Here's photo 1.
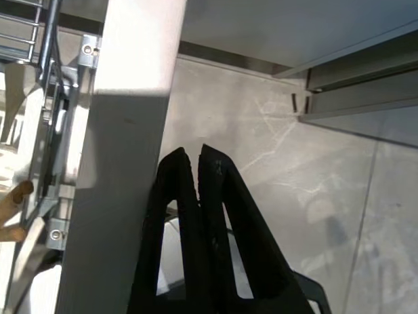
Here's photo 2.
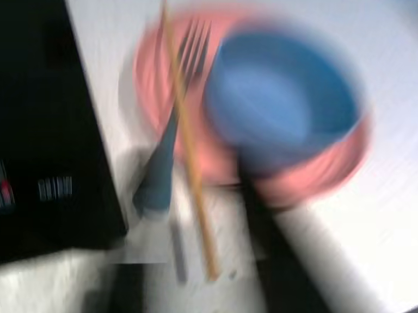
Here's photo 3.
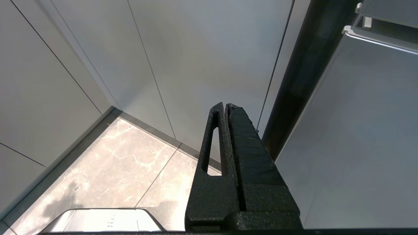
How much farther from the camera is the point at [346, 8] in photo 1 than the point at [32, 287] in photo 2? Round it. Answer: 0.35 meters
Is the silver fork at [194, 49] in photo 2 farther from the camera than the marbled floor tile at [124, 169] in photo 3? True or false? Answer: false
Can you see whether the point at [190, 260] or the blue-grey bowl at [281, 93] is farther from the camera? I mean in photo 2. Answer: the blue-grey bowl at [281, 93]
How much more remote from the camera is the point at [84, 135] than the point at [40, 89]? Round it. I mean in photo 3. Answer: 0.26 meters
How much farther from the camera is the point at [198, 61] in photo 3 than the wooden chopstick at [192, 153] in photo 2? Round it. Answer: 0.19 meters
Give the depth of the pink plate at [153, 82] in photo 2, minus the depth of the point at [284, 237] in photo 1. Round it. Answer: -0.75 meters
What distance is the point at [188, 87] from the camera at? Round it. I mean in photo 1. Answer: 0.90 meters
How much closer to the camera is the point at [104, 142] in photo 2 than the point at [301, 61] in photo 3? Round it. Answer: 0.07 meters
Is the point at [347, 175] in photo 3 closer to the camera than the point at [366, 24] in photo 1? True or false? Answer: true
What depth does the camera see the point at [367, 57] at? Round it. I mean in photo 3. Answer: 0.20 meters
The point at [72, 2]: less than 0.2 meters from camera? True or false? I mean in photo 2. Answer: false
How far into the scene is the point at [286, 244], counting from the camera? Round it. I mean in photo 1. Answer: 1.03 meters
